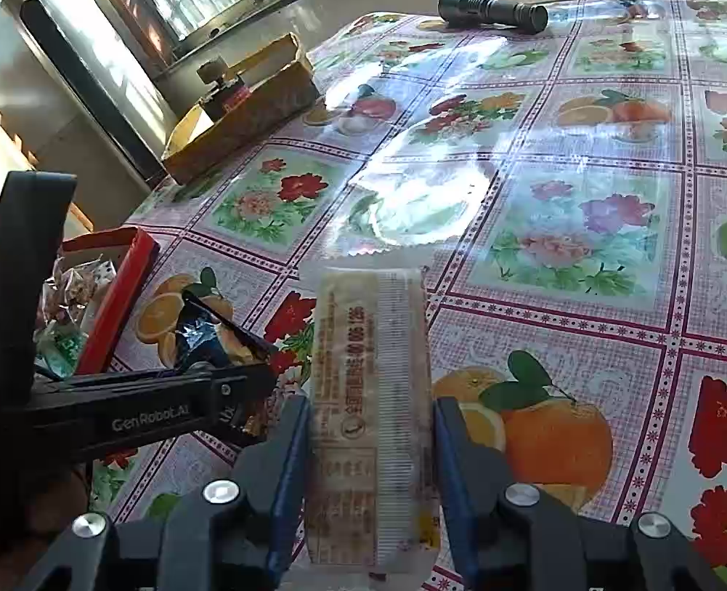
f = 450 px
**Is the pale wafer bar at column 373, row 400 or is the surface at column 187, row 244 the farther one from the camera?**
the surface at column 187, row 244

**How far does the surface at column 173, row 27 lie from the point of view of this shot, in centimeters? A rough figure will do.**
about 174 cm

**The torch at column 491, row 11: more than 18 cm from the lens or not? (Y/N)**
Y

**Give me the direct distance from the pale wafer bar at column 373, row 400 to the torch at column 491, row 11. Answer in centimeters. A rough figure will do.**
about 52 cm

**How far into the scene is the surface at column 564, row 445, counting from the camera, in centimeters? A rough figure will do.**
about 15 cm

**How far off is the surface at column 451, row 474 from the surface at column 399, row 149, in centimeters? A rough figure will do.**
about 31 cm

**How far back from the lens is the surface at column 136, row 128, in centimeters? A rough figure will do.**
about 169 cm

